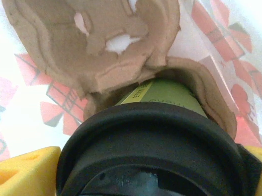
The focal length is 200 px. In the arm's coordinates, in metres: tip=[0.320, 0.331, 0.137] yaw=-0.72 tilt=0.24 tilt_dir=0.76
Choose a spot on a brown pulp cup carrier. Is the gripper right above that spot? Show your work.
Brown pulp cup carrier: pixel (88, 22)
Spot straight below the gripper: (148, 156)
Error right in the image ≈ -0.052 m
Error up in the image ≈ 0.071 m
Image right, in the arm's axes = (cos(yaw), sin(yaw)) = (cos(-0.72), sin(-0.72)) = (0.752, -0.659)
Image up, in the arm's axes = (-sin(yaw), cos(yaw)) = (0.659, 0.752)
Move = error right × image right + error up × image up = -0.052 × (0.752, -0.659) + 0.071 × (0.659, 0.752) = (0.008, 0.088) m
Target = tip + move = (0.320, 0.331) + (0.008, 0.088) = (0.328, 0.419) m
Distance to move = √(0.008² + 0.088²) = 0.088 m
Lined up (within 0.02 m)? 0.088 ≥ 0.02, so no
